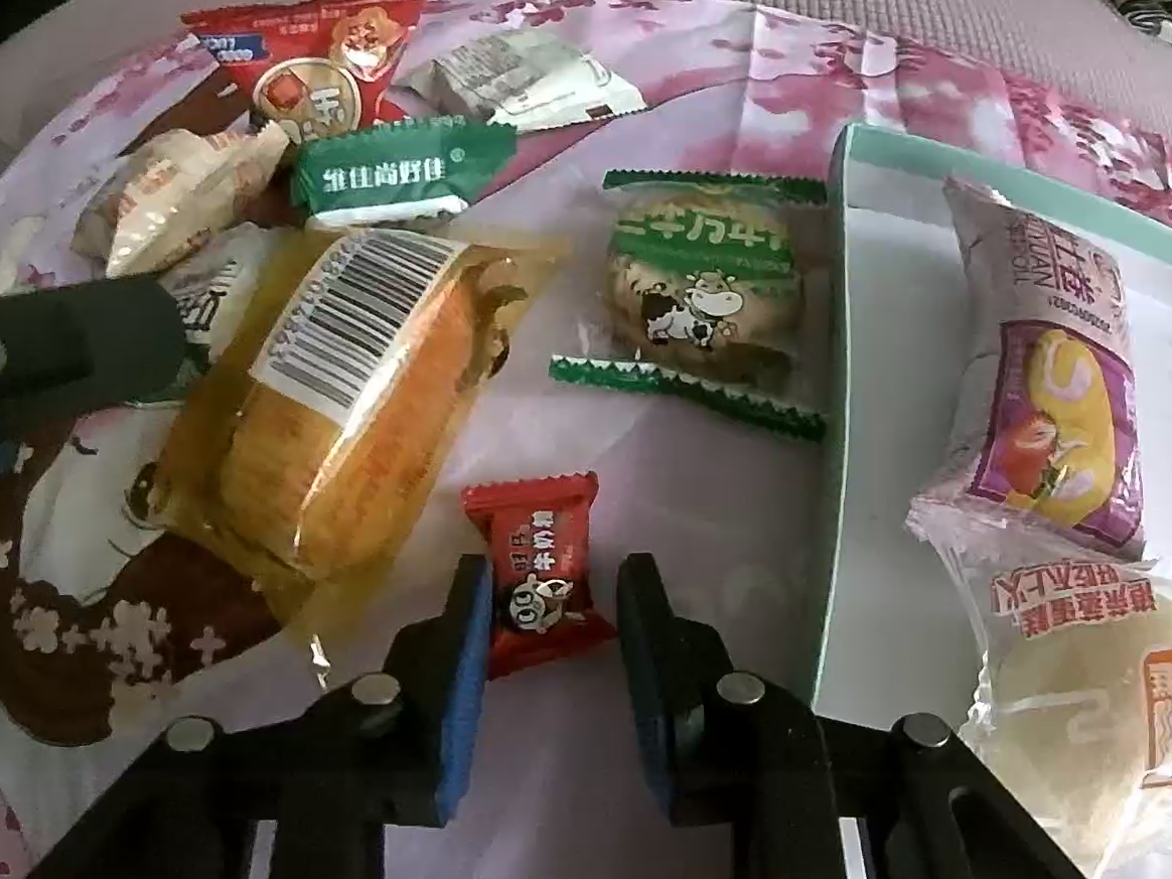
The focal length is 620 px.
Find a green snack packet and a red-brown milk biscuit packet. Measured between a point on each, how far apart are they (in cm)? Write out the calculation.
Green snack packet: at (407, 170), depth ~ 13.5 cm
Red-brown milk biscuit packet: at (536, 525), depth ~ 12.5 cm
Difference in the image plane ~ 8.5 cm
Depth difference = 13.5 - 12.5 = 1.0 cm
Straight-line distance = sqrt(difference in the image plane**2 + depth difference**2) = sqrt(8.5**2 + 1.0**2) = 8.6 cm
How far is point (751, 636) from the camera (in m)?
0.117
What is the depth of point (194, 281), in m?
0.156
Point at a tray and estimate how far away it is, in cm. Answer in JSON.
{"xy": [882, 629], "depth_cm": 11.1}
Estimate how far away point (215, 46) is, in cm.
14.3
